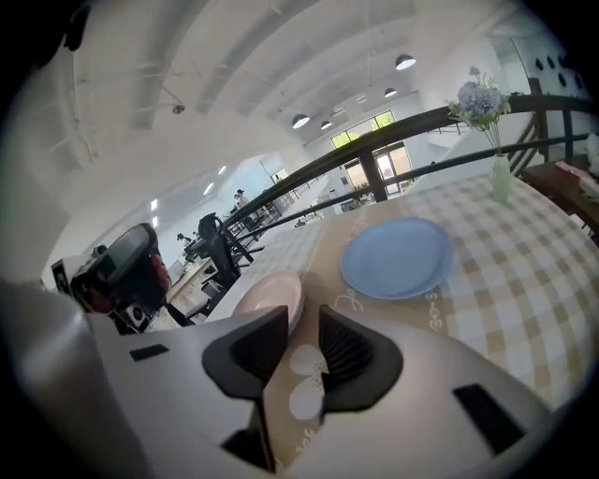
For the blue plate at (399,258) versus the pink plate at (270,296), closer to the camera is the blue plate.
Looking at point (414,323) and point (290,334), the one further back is point (290,334).
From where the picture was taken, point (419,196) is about 0.415 meters away.
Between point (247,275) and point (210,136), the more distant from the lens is point (210,136).
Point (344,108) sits 4.448 meters from the camera.
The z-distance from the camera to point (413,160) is 5.031 meters.
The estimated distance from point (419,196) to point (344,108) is 6.663 meters.
